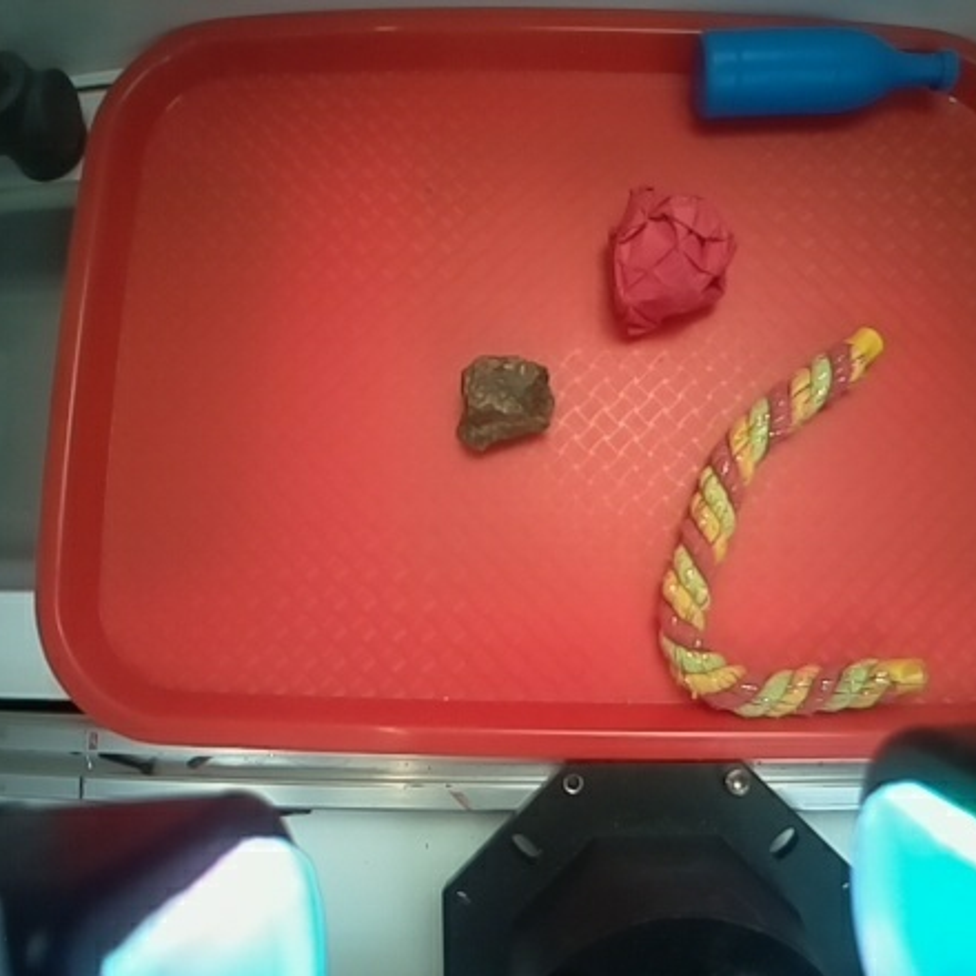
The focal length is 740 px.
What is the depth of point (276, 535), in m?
0.29
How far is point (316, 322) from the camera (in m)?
0.30
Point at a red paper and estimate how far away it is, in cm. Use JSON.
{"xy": [668, 258], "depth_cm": 26.0}
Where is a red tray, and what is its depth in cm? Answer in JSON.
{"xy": [273, 619], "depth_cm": 28.5}
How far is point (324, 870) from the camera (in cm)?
28.0
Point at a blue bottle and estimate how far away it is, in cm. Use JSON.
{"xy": [804, 72], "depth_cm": 28.6}
